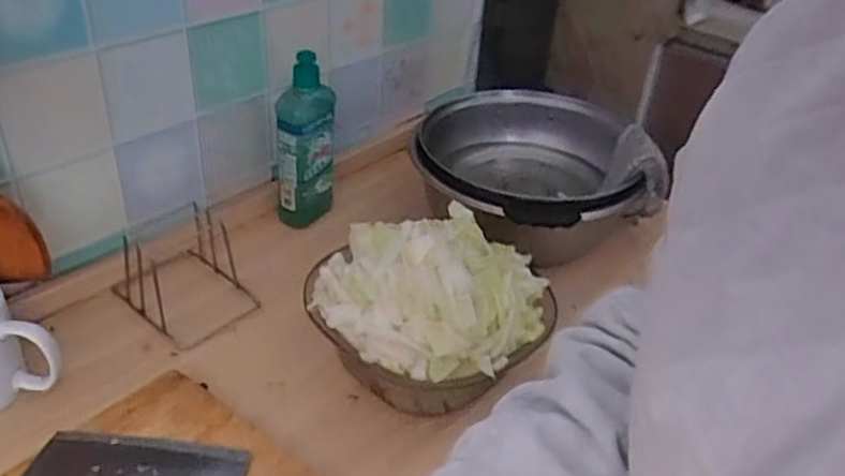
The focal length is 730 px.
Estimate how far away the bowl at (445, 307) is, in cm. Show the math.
Edges: (351, 223), (488, 390)
Actual span ~ 20.0 cm
Apparent span = sqrt((488 - 351)**2 + (390 - 223)**2) = 216 px
Distance = focal length * actual span / apparent span = 730 * 20.0 / 216 = 67.6 cm
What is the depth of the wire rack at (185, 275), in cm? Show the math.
Edges: (150, 218), (205, 341)
Actual span ~ 13.6 cm
Apparent span = sqrt((205 - 150)**2 + (341 - 218)**2) = 135 px
Distance = focal length * actual span / apparent span = 730 * 13.6 / 135 = 73.5 cm
